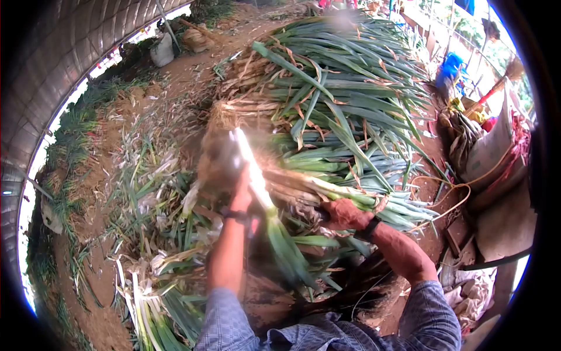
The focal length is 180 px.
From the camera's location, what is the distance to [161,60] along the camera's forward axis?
2322 millimetres

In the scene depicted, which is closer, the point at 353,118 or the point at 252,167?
the point at 252,167

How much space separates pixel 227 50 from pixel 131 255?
8.919ft

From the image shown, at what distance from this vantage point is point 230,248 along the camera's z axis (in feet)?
1.25

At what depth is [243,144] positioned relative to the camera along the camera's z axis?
548 millimetres

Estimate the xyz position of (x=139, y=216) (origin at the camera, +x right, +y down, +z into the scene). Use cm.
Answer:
(-90.7, 33.2, 98.5)

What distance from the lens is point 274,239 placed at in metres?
0.51

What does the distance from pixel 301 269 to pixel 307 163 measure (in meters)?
0.38

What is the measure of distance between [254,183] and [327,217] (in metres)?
0.23

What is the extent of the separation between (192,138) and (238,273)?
1.15 meters

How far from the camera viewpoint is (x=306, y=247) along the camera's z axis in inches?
21.74

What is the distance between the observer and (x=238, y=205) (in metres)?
0.46

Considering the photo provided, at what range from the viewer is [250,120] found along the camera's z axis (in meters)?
0.80

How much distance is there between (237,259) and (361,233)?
0.30m

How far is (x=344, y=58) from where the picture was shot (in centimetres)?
51.7

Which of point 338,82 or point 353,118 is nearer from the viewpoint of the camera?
point 338,82

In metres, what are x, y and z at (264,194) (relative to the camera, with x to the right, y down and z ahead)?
(-0.014, 0.075, 0.529)

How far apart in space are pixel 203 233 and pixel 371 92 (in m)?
0.95

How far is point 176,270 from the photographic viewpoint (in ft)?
2.32

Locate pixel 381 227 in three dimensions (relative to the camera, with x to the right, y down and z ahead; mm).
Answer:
(266, 140, 347)
